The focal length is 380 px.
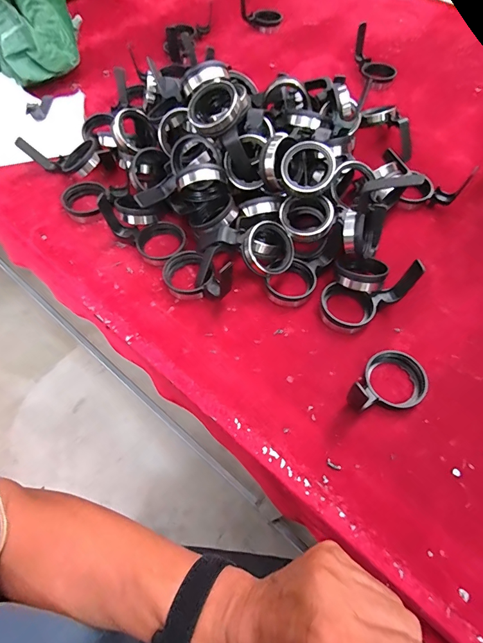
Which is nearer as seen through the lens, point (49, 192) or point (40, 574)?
point (40, 574)

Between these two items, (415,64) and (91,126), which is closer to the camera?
(91,126)

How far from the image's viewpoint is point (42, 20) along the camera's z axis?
738mm

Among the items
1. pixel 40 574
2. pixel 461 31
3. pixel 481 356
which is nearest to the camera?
pixel 40 574

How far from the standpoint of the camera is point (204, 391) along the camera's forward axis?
1.462 feet

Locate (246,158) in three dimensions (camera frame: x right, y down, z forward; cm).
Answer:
(0.7, -22.6, 52.2)

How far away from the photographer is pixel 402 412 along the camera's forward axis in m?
0.441

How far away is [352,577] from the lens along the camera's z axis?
0.741 ft

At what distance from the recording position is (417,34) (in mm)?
905

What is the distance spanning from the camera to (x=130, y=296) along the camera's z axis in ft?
1.673

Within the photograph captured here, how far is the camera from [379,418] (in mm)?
437

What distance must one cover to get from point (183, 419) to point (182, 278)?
2.366 ft

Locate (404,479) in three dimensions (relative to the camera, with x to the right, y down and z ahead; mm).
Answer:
(176, 170, 406)

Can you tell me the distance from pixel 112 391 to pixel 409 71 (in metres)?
1.124

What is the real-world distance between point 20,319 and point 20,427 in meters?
0.390

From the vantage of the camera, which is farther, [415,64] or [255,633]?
[415,64]

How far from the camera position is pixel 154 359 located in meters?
0.465

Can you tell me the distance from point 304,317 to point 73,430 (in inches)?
32.94

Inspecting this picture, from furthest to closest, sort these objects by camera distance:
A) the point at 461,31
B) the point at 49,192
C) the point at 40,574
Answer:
the point at 461,31, the point at 49,192, the point at 40,574

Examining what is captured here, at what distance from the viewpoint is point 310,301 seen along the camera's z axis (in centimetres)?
51.3

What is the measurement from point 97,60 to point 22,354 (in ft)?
2.894

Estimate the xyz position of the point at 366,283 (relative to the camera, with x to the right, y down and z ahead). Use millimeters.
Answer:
(163, -50, 492)

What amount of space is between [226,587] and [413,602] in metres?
0.208
